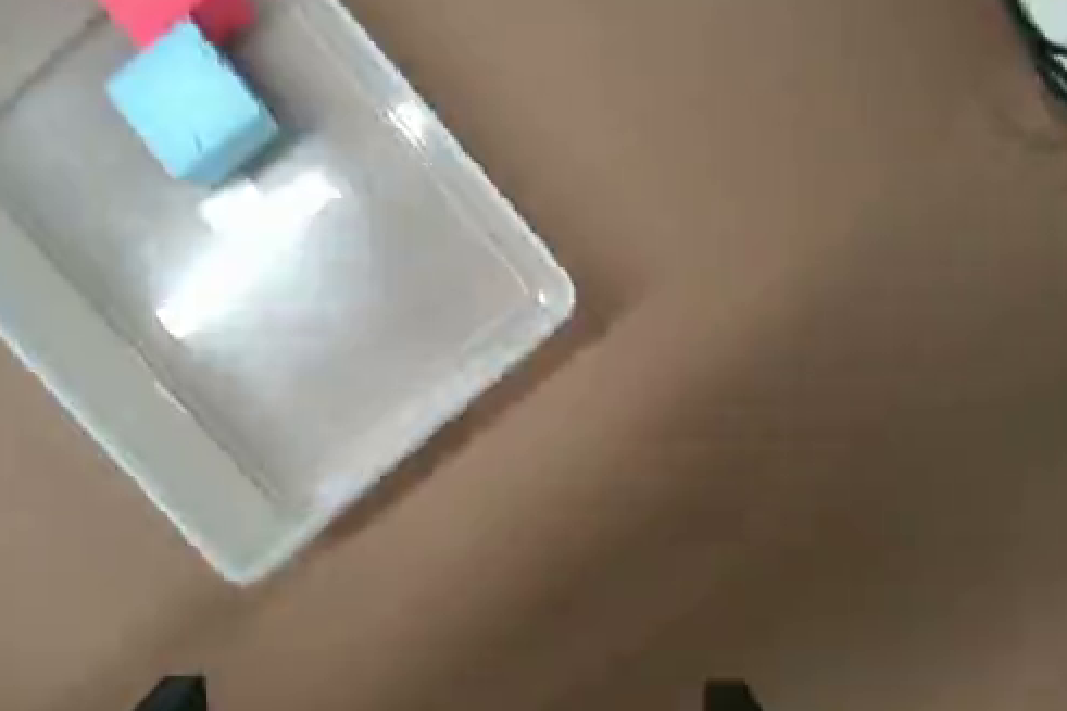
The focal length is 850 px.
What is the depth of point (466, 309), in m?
0.526
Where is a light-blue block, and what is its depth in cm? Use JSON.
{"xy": [190, 107], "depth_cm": 44.8}
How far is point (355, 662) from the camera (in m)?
0.561
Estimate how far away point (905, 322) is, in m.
0.531
